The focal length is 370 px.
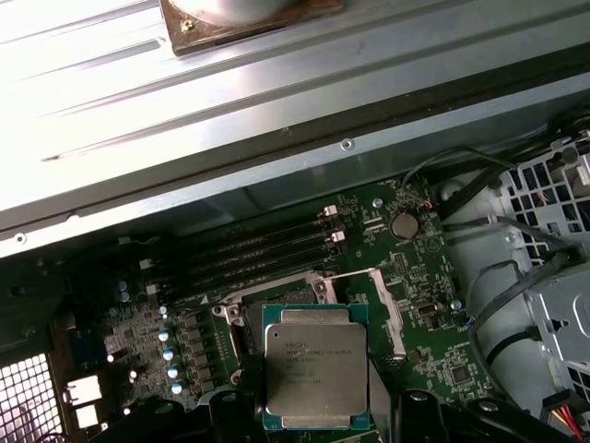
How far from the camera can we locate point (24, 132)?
1.036 ft

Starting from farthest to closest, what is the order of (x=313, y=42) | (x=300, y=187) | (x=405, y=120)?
(x=313, y=42) > (x=300, y=187) > (x=405, y=120)

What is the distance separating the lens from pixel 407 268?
291 mm

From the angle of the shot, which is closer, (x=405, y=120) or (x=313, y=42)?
(x=405, y=120)

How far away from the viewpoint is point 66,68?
32.0cm

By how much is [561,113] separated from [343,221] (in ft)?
0.536

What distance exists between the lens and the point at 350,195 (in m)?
0.297

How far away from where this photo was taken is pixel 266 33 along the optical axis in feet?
1.042

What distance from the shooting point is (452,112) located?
145 millimetres

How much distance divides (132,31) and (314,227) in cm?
23.9

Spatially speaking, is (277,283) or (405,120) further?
(277,283)

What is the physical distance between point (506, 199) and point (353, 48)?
0.183 metres

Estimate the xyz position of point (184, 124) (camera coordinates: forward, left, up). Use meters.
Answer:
(0.312, 0.095, 0.088)

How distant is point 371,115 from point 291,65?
0.193 metres

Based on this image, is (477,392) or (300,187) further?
(477,392)

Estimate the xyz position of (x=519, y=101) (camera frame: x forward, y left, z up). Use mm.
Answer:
(148, -92, 51)

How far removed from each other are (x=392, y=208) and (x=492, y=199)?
9.2cm

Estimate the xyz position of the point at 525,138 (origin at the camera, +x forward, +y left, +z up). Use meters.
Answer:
(0.280, -0.179, 0.068)

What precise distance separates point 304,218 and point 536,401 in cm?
23.7

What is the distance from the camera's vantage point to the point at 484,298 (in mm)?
298

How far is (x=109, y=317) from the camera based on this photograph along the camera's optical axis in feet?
0.959

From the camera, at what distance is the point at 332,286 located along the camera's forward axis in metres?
0.285

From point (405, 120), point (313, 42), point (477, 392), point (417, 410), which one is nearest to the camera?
point (417, 410)
